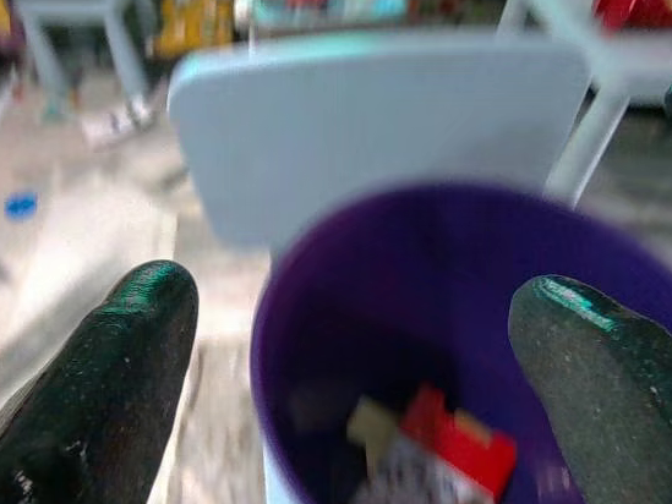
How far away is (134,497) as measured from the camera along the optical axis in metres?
0.070

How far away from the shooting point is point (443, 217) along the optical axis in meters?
0.374

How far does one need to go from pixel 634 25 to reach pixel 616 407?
901mm

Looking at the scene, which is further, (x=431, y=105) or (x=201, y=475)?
(x=201, y=475)

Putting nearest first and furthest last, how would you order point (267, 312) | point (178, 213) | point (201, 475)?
point (267, 312), point (201, 475), point (178, 213)

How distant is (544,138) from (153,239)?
2.792 feet

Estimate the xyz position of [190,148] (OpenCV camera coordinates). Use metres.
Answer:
(-0.123, -0.087, 0.411)

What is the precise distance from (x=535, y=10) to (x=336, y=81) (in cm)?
73.4

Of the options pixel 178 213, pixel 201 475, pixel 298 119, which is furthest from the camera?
pixel 178 213

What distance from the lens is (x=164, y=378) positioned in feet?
0.256

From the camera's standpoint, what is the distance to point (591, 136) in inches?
31.74

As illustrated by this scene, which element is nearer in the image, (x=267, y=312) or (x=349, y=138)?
(x=267, y=312)

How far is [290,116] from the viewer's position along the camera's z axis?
0.411 meters

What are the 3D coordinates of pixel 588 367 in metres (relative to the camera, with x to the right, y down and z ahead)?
(0.039, 0.018, 0.079)

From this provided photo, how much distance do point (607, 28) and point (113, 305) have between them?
0.911 m

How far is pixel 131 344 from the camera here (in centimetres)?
7.0

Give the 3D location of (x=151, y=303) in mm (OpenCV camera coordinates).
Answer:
(-31, 9, 81)

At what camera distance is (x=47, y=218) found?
1.108 metres

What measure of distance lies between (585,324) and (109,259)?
1.086 meters

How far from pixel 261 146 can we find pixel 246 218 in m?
0.078

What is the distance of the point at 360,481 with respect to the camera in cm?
49.2

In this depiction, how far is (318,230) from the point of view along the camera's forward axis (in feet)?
1.049

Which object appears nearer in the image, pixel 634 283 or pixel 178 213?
pixel 634 283
